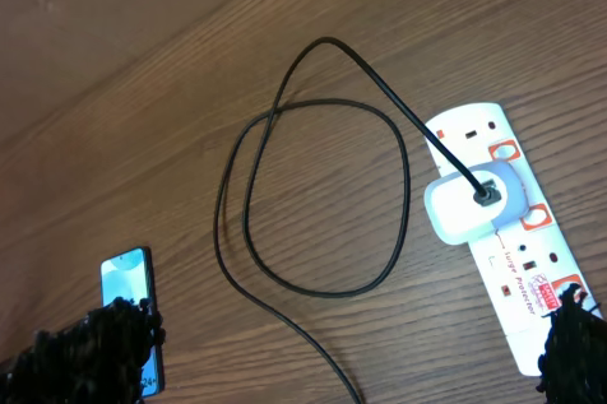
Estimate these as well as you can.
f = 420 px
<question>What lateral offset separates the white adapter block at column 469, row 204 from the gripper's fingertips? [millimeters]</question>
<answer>81 millimeters to the right</answer>
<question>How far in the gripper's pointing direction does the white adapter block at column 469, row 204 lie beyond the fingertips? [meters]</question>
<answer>roughly 0.183 meters</answer>
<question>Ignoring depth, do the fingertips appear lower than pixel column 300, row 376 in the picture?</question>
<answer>no</answer>
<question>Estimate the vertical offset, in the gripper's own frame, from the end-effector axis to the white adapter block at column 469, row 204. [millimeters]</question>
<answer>70 millimeters down</answer>
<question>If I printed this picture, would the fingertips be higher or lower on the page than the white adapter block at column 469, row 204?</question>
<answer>lower</answer>
